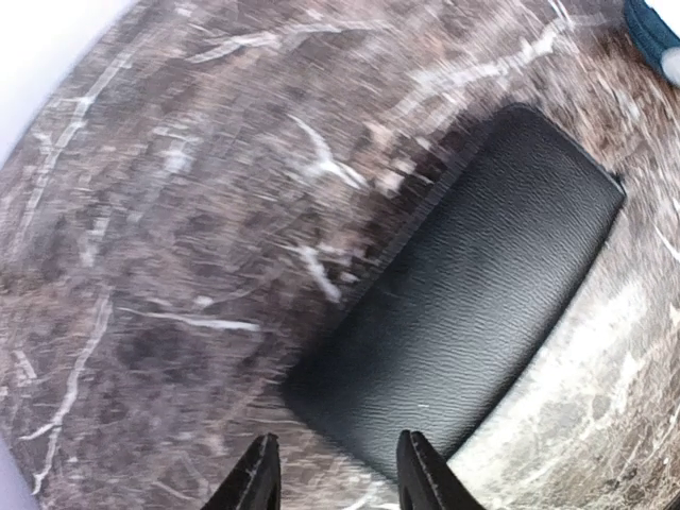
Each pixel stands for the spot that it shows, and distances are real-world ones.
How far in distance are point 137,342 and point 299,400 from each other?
0.145 meters

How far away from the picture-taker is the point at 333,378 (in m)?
0.178

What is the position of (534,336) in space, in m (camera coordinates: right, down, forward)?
(0.108, 0.042, 0.170)

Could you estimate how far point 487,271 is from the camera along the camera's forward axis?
0.571 feet

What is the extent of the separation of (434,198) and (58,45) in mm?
458

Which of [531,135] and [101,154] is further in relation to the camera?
[101,154]

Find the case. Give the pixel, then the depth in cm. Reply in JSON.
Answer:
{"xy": [478, 298], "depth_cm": 17.3}

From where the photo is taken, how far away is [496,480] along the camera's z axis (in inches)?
7.18

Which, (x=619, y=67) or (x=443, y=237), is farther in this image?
(x=619, y=67)

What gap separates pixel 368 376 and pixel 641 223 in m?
0.209

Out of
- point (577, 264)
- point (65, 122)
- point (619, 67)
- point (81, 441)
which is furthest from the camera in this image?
point (65, 122)

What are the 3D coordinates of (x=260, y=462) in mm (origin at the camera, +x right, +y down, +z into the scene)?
(-17, 49, 77)

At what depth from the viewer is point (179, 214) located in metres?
0.250

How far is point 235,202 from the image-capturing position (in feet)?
0.794

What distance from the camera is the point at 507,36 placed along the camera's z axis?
220mm

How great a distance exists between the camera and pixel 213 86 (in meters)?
0.262

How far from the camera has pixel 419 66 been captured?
9.07 inches

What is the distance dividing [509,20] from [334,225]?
217mm
